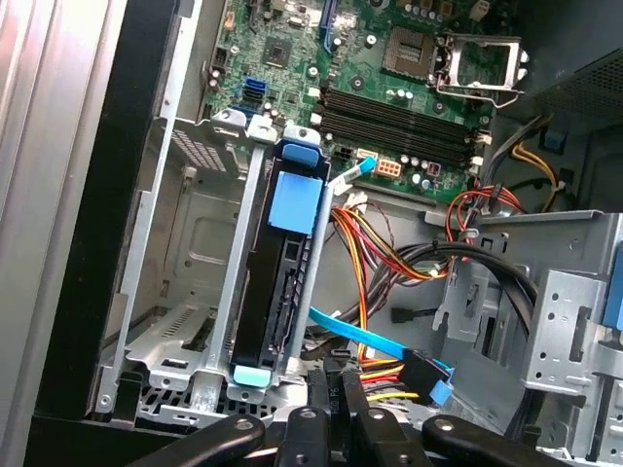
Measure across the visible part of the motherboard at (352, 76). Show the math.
Physical size ≈ 23.9 cm
Edges: (216, 48), (492, 106)
Size in the image = √((492 − 216)² + (106 − 48)²) = 282 px
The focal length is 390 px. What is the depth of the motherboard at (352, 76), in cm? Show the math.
Depth = focal length × physical size ÷ size in the image = 390 × 23.9 ÷ 282 = 33.1 cm
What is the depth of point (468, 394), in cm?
29.1
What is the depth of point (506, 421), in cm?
24.3
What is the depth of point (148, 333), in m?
0.213
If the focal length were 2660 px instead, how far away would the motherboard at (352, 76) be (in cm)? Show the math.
Depth = focal length × physical size ÷ size in the image = 2660 × 23.9 ÷ 282 = 225.4 cm
